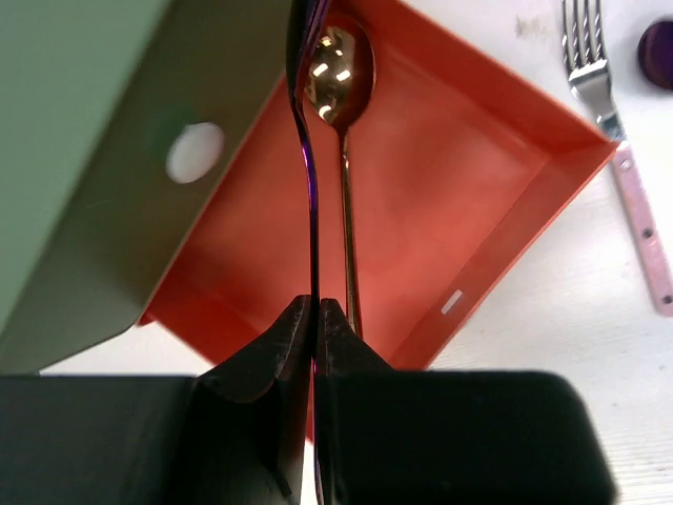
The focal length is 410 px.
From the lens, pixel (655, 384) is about 0.277 meters away.
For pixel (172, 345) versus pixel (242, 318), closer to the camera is pixel (242, 318).
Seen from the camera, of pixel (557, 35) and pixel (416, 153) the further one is pixel (557, 35).
